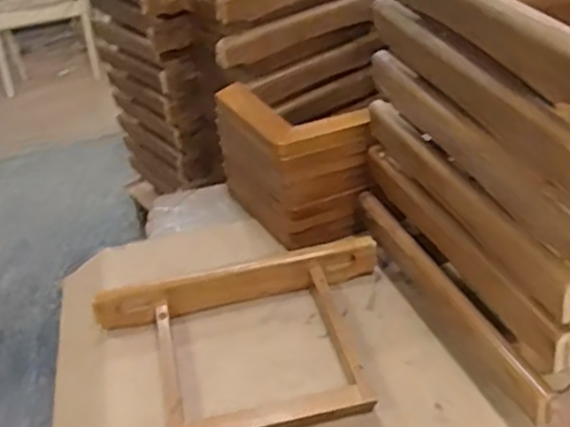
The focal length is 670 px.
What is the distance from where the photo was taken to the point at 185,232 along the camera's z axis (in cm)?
137.9

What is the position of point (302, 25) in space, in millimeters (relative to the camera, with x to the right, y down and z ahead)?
(38, -423, 1482)

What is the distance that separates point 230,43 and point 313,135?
14.35 inches

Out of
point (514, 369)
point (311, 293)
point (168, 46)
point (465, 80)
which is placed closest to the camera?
point (465, 80)

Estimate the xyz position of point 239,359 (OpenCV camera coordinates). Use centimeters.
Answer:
(-7.4, 23.5, 108.4)

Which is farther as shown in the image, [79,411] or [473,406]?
[79,411]

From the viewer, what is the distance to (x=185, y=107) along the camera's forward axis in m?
1.778

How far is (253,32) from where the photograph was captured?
1.419 m

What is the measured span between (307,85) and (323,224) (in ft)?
1.600

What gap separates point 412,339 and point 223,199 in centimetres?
55.3

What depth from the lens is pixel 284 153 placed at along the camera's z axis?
1.158 meters

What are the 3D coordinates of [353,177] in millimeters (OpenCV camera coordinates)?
(124, -67, 1222)

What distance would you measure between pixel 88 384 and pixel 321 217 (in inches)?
19.95

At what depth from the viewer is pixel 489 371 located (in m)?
0.977

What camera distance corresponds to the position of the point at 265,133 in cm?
117.8

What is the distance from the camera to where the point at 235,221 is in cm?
134.4

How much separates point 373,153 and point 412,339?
1.078ft

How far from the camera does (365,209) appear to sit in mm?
1226

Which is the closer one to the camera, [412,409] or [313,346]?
[412,409]

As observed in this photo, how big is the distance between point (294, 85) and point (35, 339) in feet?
3.971

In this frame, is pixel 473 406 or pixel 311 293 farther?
pixel 311 293

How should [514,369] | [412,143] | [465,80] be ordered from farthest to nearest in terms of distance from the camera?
[412,143] → [514,369] → [465,80]

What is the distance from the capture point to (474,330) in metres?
0.993
